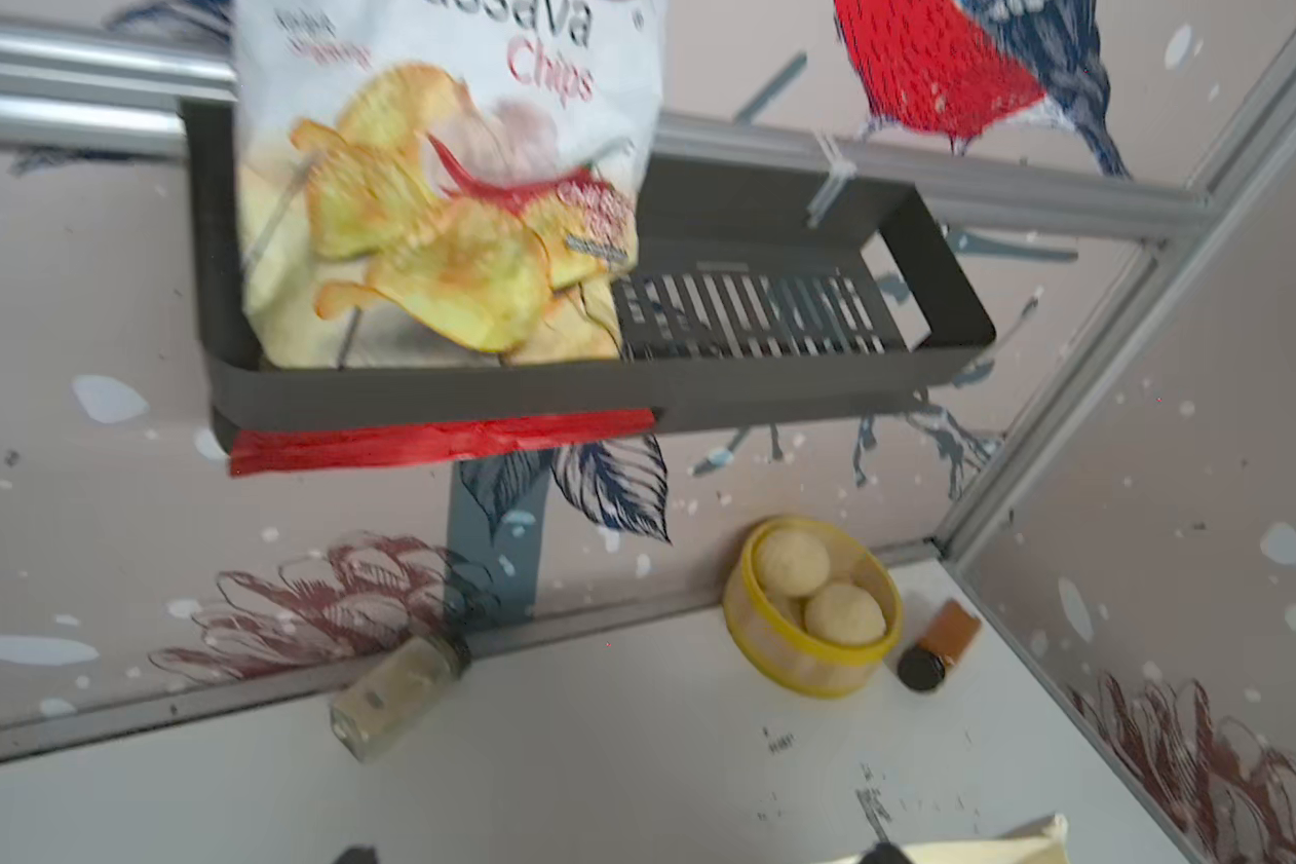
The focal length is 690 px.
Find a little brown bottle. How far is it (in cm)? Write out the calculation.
Position in the image: (942, 642)
Edge pixels: (905, 687), (969, 614)
Size in the image = √((969 - 905)² + (687 - 614)²) = 97 px
Physical size ≈ 10.4 cm
Distance = focal length · physical size / size in the image = 690 · 10.4 / 97 = 74.0 cm
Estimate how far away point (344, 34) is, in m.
0.241
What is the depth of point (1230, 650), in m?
0.652
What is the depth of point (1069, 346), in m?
0.730
